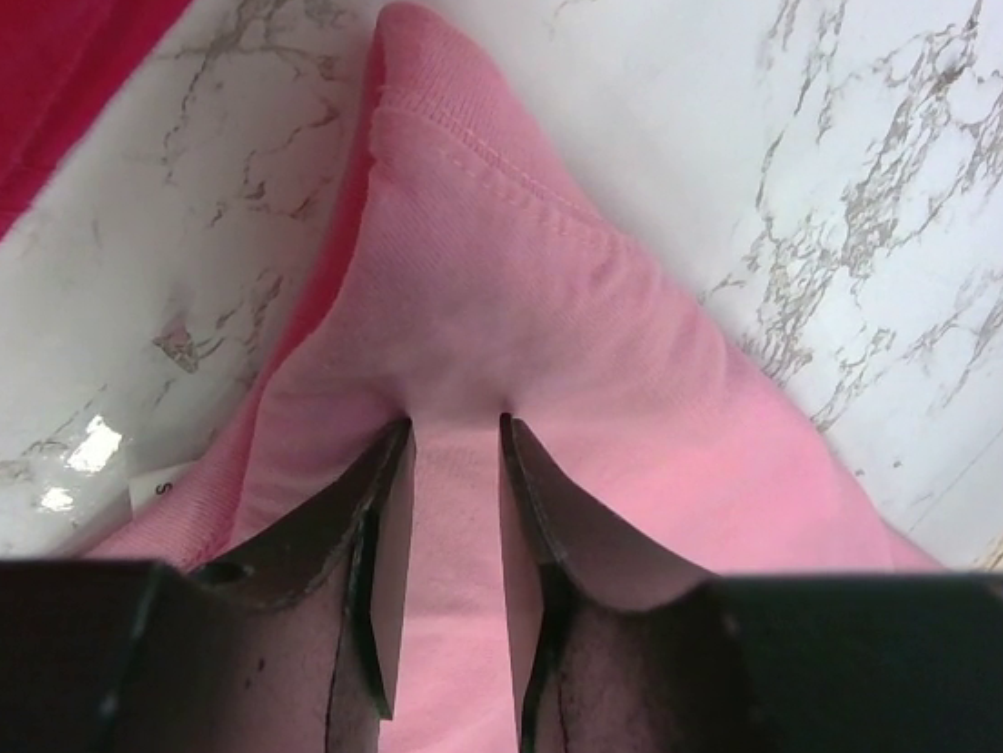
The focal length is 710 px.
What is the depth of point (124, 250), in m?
0.113
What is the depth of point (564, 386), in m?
0.157
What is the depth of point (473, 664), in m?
0.192
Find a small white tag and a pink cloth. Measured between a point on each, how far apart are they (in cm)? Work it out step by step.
Small white tag: pixel (151, 484), depth: about 13.3 cm
Pink cloth: pixel (475, 293), depth: about 13.2 cm
Difference across the image: about 7.0 cm
Depth difference = 13.3 - 13.2 = 0.1 cm
Distance = sqrt(difference across the image^2 + depth difference^2) = sqrt(7.0^2 + 0.1^2) = 7.0 cm
